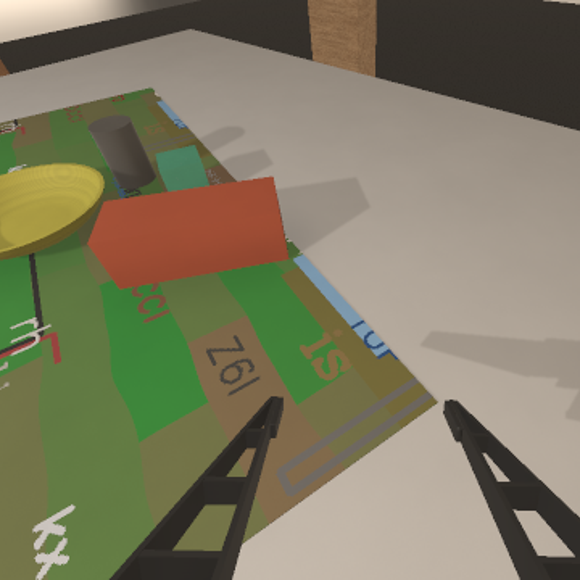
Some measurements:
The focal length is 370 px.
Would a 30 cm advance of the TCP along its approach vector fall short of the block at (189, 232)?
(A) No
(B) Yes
(A)
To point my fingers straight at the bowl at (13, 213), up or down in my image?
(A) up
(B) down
(A)
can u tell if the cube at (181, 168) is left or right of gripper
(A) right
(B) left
(B)
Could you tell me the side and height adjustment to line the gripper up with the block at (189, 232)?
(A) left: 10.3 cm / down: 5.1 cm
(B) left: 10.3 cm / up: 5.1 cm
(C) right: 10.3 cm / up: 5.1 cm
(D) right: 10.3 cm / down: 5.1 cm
(B)
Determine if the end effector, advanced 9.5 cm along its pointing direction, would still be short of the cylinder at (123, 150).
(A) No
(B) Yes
(B)
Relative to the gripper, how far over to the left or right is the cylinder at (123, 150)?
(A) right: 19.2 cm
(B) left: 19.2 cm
(B)
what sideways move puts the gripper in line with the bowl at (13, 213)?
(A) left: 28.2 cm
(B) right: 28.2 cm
(A)
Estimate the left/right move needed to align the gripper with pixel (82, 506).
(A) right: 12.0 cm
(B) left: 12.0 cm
(B)
